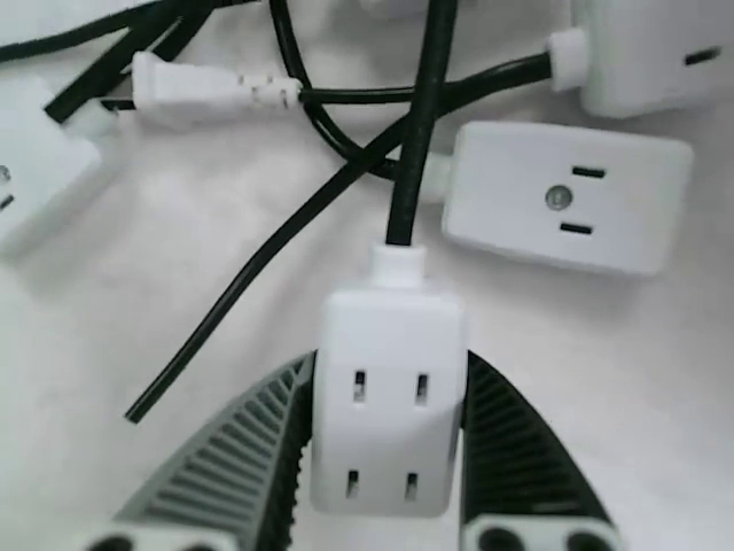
[request] If a sheet were pulled sideways across the picture so it covered the loose two-prong plug before the white outlet socket, which side would it come from, right or left?
[reply] Left
[request] Counting the white outlet socket and the loose two-prong plug, how many lie further left in the image than the loose two-prong plug: one or none?
[reply] None
[request] Rotate this image 180 degrees: would the white outlet socket then appear higher than the loose two-prong plug?
[reply] Yes
